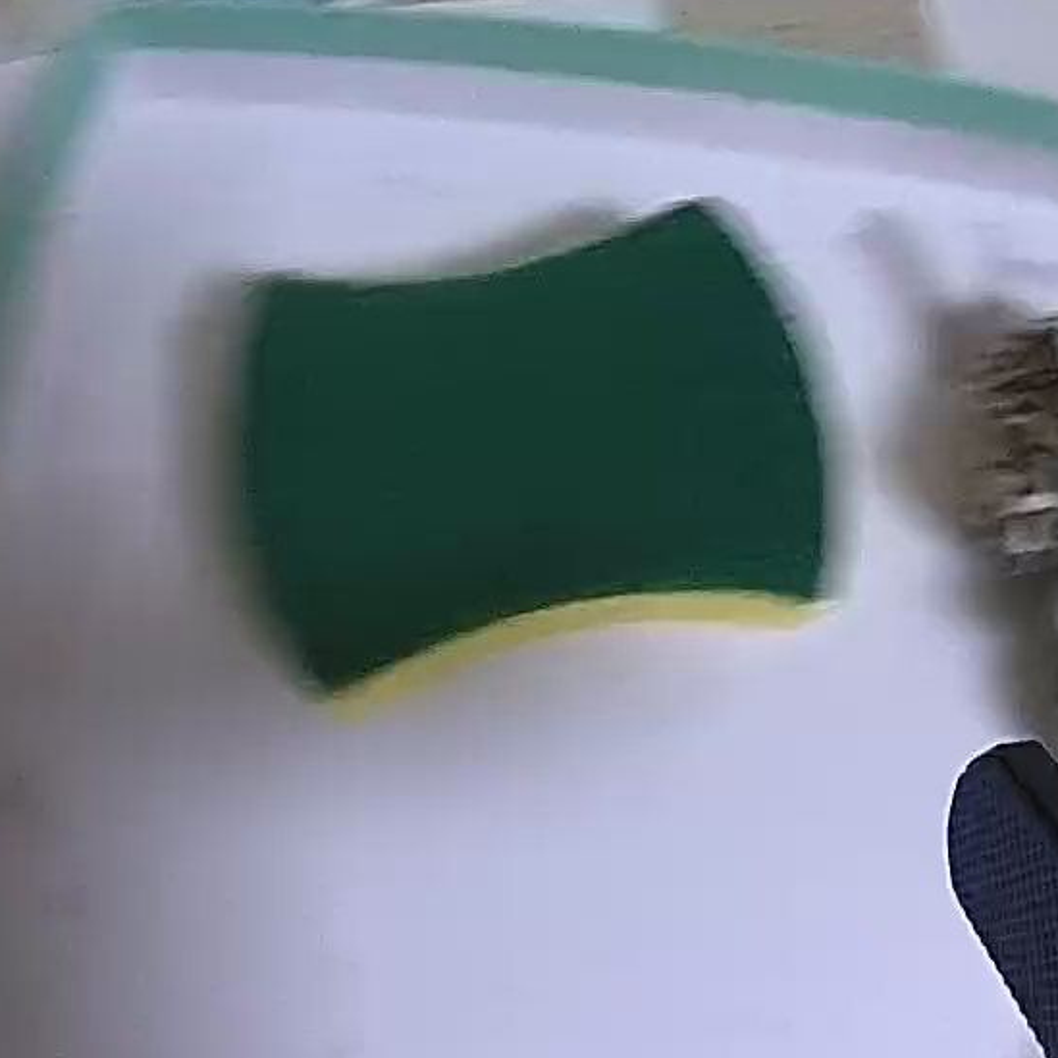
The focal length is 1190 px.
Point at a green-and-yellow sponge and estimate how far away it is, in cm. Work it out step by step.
Pixel: (592, 434)
Edges: (243, 504), (813, 405)
Span in the image = sqrt((813 - 243)**2 + (504 - 405)**2) = 579 px
Actual span ~ 9.3 cm
Depth = focal length * actual span / span in the image = 1190 * 9.3 / 579 = 19.1 cm
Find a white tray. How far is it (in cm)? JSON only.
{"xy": [559, 1016], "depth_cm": 17.6}
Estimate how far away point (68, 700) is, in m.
0.205
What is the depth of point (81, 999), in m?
0.183
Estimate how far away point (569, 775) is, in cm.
19.3
